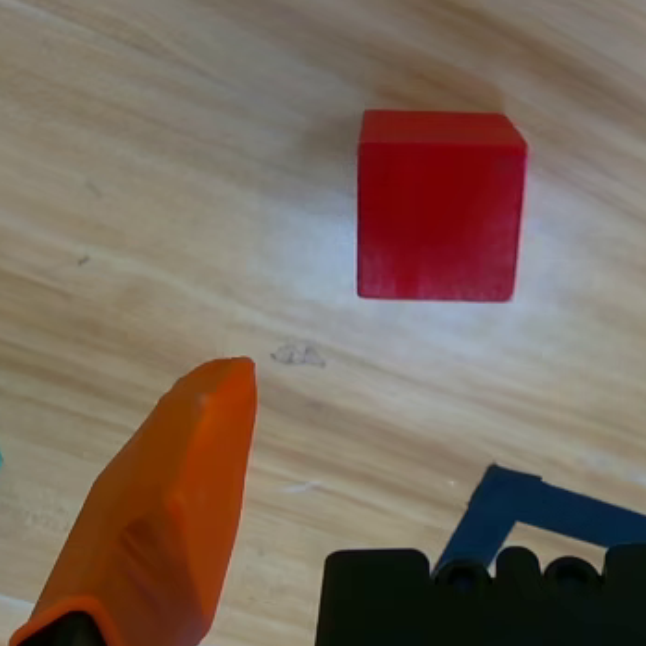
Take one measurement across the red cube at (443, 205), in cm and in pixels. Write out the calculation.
Real span ≈ 3.9 cm
Opposite edges: (358, 203), (522, 208)
Apparent span = √((522 - 358)² + (208 - 203)²) = 164 px
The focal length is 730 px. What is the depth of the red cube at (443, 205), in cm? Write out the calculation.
Depth = focal length · real span / apparent span = 730 · 3.9 / 164 = 17.4 cm
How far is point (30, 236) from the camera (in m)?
0.22
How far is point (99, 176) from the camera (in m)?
0.21
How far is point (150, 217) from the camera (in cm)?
21.5
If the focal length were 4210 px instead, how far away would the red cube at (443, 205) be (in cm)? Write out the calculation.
Depth = focal length · real span / apparent span = 4210 · 3.9 / 164 = 100.1 cm
